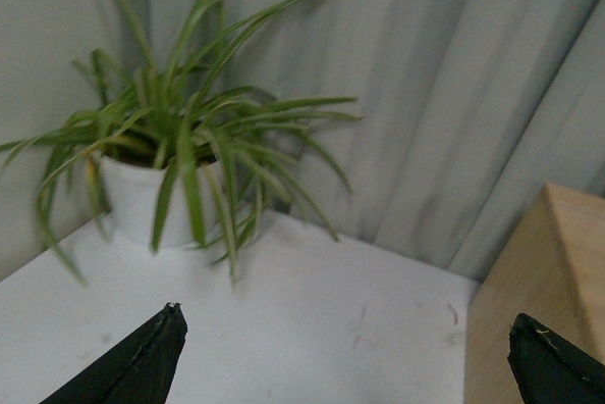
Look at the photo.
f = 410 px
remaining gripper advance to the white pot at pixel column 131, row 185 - 35.3 centimetres
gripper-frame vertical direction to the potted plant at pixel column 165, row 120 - Down
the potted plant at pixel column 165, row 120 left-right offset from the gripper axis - Left 17.6 centimetres
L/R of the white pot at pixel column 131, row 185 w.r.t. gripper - Left
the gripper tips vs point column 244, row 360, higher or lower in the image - Higher
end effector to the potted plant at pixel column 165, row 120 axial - 40.9 centimetres
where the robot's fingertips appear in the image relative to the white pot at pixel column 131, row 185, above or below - Below
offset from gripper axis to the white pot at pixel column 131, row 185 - Left 20.8 centimetres / down 12.6 centimetres
